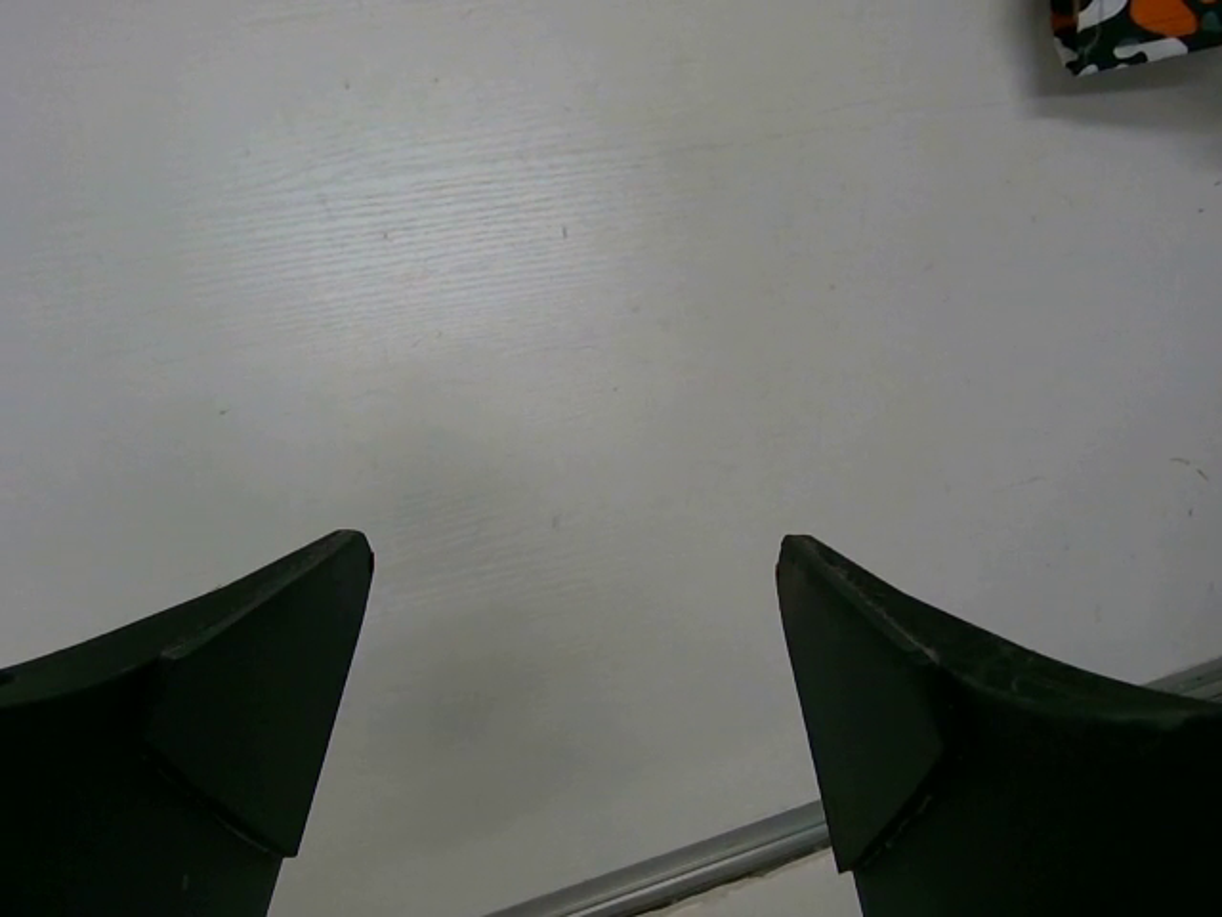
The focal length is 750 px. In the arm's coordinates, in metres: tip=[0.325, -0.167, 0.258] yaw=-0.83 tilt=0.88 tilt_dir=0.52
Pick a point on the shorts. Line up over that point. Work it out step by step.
Shorts: at (1137, 29)
Going straight down, the gripper lands at: (469, 483)
Error right in the picture ≈ 0.337 m
Error up in the picture ≈ 0.235 m
Picture right, in the arm's axes = (cos(yaw), sin(yaw)) = (cos(-0.83), sin(-0.83)) = (0.675, -0.738)
Picture up, in the arm's axes = (-sin(yaw), cos(yaw)) = (0.738, 0.675)
Move = error right * picture right + error up * picture up = 0.337 * (0.675, -0.738) + 0.235 * (0.738, 0.675) = (0.401, -0.090) m
Target = tip + move = (0.325, -0.167) + (0.401, -0.090) = (0.726, -0.257) m
Length of the move = sqrt(0.401^2 + (-0.090)^2) = 0.411 m
Lined up before the move (within 0.02 m)? 0.411 >= 0.02, so no
